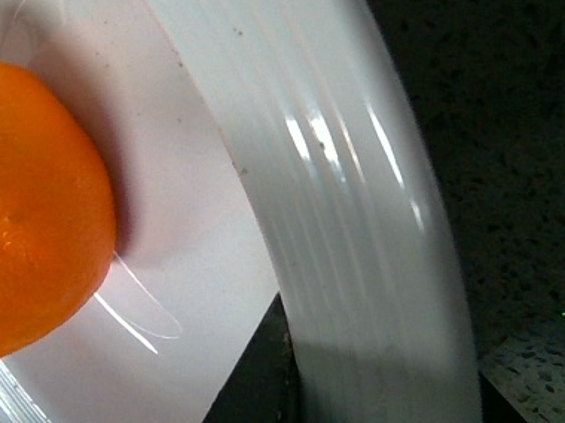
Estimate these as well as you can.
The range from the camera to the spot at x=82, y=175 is 13.4 cm.
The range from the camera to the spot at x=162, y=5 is 6.6 cm.
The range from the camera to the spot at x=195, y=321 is 15.1 cm.
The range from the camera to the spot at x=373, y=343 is 6.9 cm.
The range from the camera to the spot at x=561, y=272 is 10.3 cm.
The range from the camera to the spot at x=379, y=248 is 6.3 cm.
